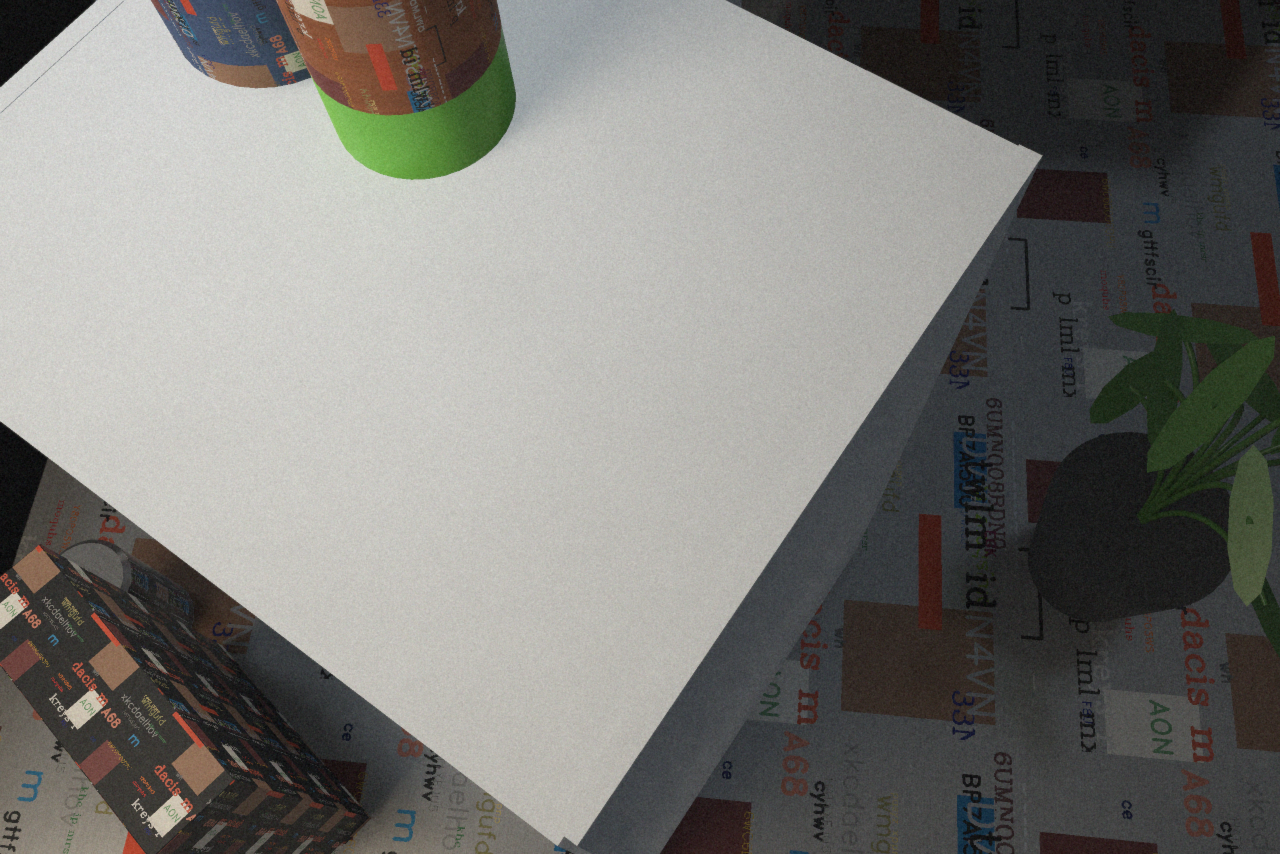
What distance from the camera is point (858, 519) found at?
2.337 feet

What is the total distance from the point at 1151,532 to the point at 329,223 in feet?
2.050

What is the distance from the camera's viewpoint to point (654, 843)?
709 mm

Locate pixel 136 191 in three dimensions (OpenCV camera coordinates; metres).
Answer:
(-0.204, -0.095, 0.453)

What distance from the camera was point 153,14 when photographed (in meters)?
0.490

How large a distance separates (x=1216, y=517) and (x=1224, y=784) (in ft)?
0.694

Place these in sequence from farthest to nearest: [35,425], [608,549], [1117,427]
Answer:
[1117,427]
[35,425]
[608,549]

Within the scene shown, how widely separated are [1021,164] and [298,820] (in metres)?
0.592

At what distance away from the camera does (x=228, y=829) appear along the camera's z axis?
25.33 inches

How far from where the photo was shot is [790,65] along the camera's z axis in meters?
0.465

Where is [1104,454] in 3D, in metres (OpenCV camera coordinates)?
(0.342, 0.020, 0.825)

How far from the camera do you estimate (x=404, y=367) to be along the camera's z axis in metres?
0.417

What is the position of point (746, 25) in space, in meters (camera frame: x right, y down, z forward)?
(0.045, -0.170, 0.474)

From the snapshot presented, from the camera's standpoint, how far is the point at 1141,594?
0.783m

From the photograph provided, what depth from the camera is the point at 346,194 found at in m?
0.448

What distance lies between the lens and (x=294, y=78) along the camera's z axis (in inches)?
18.18

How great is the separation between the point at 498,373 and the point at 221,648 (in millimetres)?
600

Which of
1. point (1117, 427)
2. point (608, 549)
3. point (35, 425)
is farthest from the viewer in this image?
point (1117, 427)

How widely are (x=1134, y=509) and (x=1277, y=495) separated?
0.215 metres

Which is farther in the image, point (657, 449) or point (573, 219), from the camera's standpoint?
point (573, 219)

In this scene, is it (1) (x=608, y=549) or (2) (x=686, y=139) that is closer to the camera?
(1) (x=608, y=549)

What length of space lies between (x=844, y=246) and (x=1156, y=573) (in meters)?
0.490

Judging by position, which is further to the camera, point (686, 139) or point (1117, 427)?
point (1117, 427)
